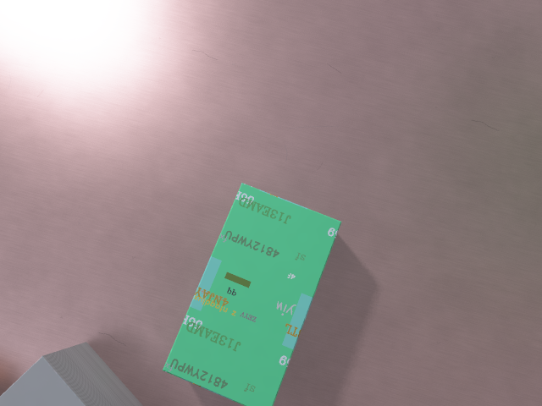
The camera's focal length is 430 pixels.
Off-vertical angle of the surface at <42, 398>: 90°
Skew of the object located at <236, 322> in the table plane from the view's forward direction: 22°
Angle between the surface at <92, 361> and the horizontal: 90°
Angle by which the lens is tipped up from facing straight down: 11°
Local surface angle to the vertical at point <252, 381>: 90°
